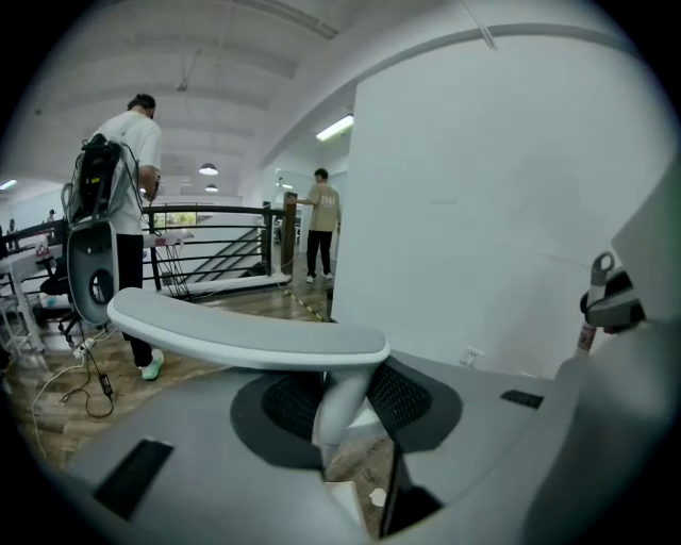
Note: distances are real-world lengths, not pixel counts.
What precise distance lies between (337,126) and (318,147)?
143.5cm

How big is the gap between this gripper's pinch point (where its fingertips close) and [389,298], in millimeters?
835

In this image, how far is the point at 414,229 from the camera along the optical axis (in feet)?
2.46

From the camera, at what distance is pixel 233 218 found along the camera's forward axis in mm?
1675

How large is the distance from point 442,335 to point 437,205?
61.8 centimetres

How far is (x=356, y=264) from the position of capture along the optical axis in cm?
107.2

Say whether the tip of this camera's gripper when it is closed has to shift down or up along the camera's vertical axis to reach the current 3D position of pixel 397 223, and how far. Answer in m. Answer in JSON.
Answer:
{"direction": "up", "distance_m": 0.311}

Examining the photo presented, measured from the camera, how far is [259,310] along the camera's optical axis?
145.9 cm

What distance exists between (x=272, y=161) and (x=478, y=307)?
12.158ft

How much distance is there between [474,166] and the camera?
1.621 feet

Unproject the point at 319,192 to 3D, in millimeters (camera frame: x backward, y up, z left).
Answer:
(-2125, 1114, 315)

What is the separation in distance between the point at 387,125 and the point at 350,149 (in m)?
0.33

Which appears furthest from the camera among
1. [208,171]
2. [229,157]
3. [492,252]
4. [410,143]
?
[229,157]

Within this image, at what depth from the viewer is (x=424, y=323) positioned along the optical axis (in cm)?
74.6

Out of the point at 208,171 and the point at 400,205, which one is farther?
the point at 208,171

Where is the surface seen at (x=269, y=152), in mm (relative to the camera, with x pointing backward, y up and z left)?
(-2292, 2062, 1259)

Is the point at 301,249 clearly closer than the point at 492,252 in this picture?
No

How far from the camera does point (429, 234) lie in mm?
698

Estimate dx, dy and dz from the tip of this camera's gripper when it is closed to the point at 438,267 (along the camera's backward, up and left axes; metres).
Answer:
(-0.569, 0.068, -0.440)

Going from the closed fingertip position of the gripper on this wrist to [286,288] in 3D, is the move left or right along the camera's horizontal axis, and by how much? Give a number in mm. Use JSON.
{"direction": "left", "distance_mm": 732}

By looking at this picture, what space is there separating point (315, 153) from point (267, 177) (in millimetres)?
1457

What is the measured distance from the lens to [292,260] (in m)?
2.19

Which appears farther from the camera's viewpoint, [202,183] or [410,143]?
[202,183]

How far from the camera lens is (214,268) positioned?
5.641 feet

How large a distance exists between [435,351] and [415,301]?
28.2 cm

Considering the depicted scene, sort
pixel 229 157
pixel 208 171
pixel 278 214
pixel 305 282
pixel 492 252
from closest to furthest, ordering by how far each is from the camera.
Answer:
pixel 492 252 → pixel 278 214 → pixel 305 282 → pixel 208 171 → pixel 229 157

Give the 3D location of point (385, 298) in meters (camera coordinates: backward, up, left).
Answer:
(-0.917, -0.163, -0.256)
